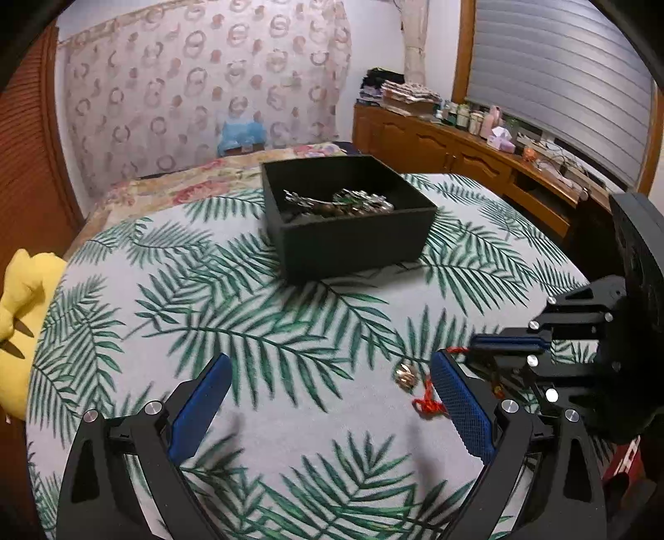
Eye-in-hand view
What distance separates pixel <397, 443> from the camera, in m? 0.120
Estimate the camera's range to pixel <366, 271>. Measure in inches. 8.5
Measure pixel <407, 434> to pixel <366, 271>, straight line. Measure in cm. 13.3
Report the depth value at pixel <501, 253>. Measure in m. 0.252
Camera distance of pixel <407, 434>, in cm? 12.4
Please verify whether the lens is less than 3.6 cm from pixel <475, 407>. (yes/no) no
